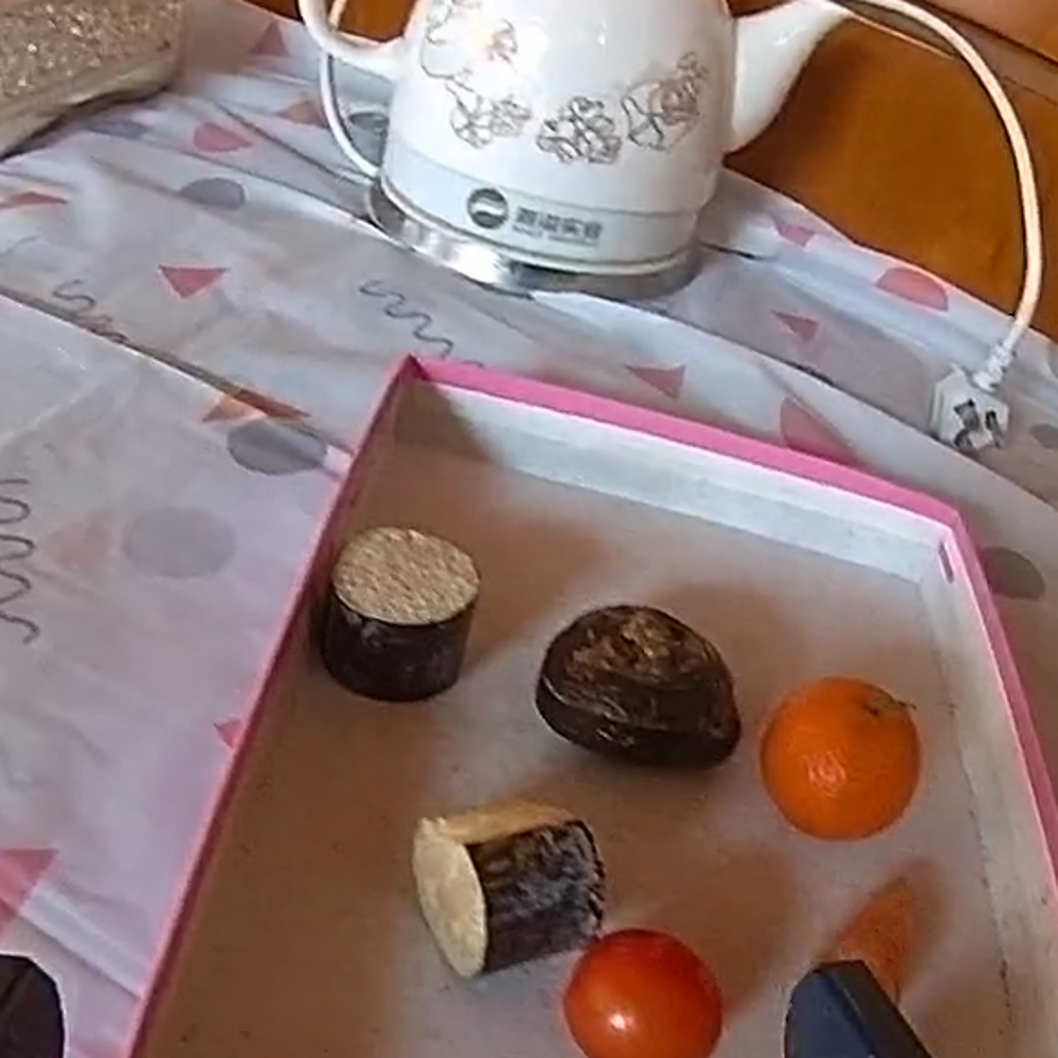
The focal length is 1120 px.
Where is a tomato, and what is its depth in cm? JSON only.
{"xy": [643, 1002], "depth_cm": 19.3}
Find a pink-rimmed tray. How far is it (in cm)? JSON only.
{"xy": [964, 779], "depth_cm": 28.3}
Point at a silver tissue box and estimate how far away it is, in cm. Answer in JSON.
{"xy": [6, 24], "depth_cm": 43.9}
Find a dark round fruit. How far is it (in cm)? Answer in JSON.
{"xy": [637, 686], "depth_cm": 25.1}
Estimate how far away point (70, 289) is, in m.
0.393
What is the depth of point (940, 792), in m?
0.278
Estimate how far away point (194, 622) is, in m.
0.280
